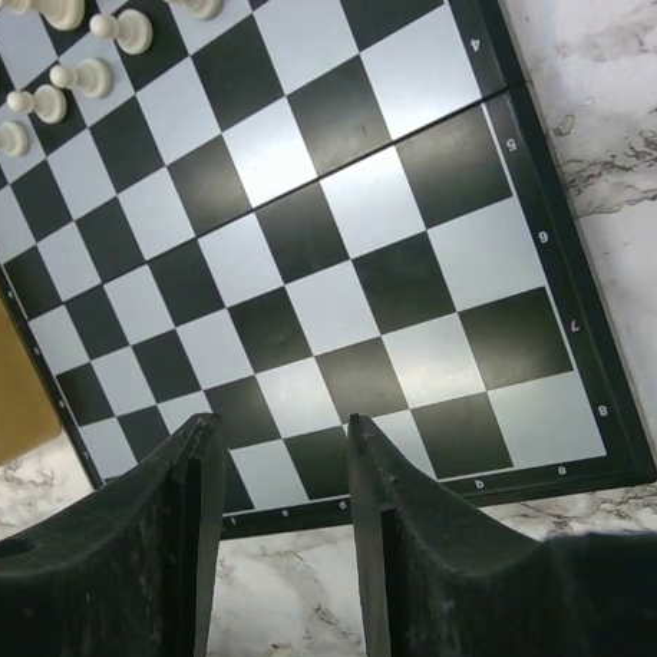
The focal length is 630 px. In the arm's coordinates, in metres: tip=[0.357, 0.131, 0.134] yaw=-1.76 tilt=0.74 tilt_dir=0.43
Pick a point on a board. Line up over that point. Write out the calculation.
Board: at (279, 240)
Spot straight below the gripper: (417, 328)
Error right in the picture ≈ -0.058 m
Error up in the picture ≈ 0.031 m
Picture right, in the arm's axes = (cos(yaw), sin(yaw)) = (cos(-1.76), sin(-1.76)) = (-0.188, -0.982)
Picture up, in the arm's axes = (-sin(yaw), cos(yaw)) = (0.982, -0.188)
Move = error right × picture right + error up × picture up = -0.058 × (-0.188, -0.982) + 0.031 × (0.982, -0.188) = (0.041, 0.051) m
New position = tip + move = (0.357, 0.131) + (0.041, 0.051) = (0.398, 0.182) m
Length of the move = √(0.041² + 0.051²) = 0.065 m
Already lined up (within 0.02 m)? 0.065 ≥ 0.02, so no
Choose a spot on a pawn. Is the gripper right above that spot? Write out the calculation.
Pawn: at (89, 78)
Spot straight below the gripper: (417, 328)
Error right in the picture ≈ -0.141 m
Error up in the picture ≈ 0.095 m
Picture right, in the arm's axes = (cos(yaw), sin(yaw)) = (cos(-1.76), sin(-1.76)) = (-0.188, -0.982)
Picture up, in the arm's axes = (-sin(yaw), cos(yaw)) = (0.982, -0.188)
Move = error right × picture right + error up × picture up = -0.141 × (-0.188, -0.982) + 0.095 × (0.982, -0.188) = (0.120, 0.121) m
New position = tip + move = (0.357, 0.131) + (0.120, 0.121) = (0.477, 0.252) m
Length of the move = √(0.120² + 0.121²) = 0.170 m
Lined up (within 0.02 m)? 0.170 ≥ 0.02, so no
